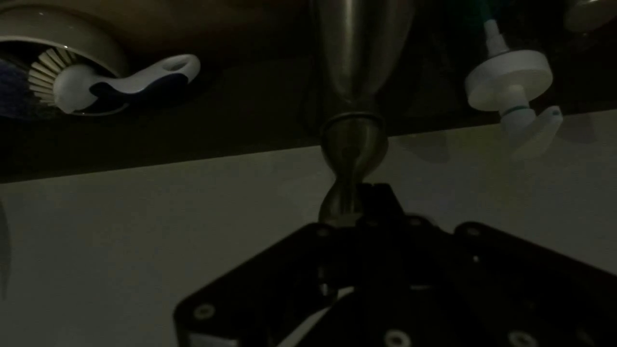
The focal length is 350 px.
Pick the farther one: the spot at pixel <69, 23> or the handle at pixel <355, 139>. Out of the spot at pixel <69, 23> and the handle at pixel <355, 139>, the one further from the camera is the spot at pixel <69, 23>.
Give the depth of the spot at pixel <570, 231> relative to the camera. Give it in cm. The estimated depth of the spot at pixel <570, 231> from the camera is 31.3 centimetres.
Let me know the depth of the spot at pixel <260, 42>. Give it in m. The camera is separated from the spot at pixel <260, 42> by 0.375 metres.
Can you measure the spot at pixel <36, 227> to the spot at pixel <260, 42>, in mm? The spot at pixel <36, 227> and the spot at pixel <260, 42> are 339 millimetres apart.
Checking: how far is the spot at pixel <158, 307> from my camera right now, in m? The camera sees the spot at pixel <158, 307> at a depth of 0.365 metres.
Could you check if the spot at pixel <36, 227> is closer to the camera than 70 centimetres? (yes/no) Yes
